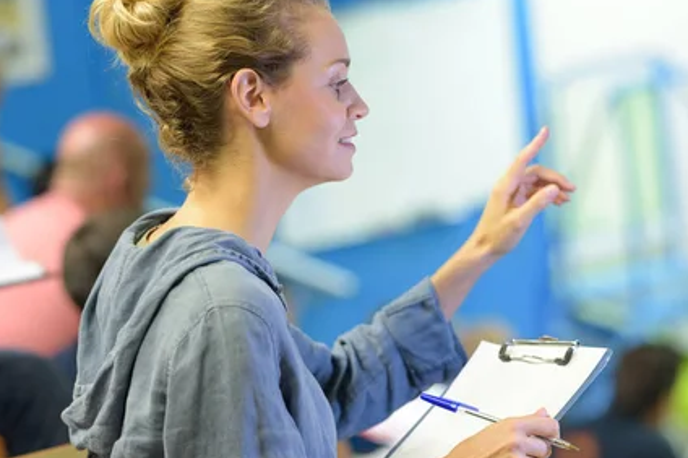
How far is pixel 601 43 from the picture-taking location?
249 inches

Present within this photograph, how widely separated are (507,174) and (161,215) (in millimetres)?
464

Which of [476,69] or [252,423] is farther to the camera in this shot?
[476,69]

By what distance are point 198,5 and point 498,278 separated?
14.7 feet

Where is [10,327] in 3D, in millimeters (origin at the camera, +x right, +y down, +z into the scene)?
(-735, 217, 2898)

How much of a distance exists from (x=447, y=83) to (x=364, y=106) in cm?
420

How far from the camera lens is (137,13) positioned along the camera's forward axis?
1471 millimetres

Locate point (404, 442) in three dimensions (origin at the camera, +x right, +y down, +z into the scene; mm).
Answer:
(73, 257, 1574)

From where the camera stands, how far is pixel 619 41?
6.32 metres

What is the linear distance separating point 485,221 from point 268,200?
0.40 metres

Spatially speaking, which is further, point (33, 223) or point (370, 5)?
point (370, 5)

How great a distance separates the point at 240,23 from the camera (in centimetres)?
143

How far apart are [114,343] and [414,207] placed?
13.9 ft

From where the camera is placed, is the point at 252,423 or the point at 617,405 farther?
the point at 617,405

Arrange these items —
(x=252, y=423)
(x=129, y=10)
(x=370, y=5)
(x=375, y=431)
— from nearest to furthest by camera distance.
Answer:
(x=252, y=423) < (x=129, y=10) < (x=375, y=431) < (x=370, y=5)

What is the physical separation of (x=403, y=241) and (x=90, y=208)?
8.00 ft

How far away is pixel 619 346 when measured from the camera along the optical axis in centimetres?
578

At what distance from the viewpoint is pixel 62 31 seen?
4904 millimetres

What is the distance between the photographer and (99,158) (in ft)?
11.6

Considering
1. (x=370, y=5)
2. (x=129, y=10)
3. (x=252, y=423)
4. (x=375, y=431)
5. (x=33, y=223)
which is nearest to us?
(x=252, y=423)

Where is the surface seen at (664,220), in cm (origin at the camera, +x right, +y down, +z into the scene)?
(151, -4, 618)

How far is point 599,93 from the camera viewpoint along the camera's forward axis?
6240mm

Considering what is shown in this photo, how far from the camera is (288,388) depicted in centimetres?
133
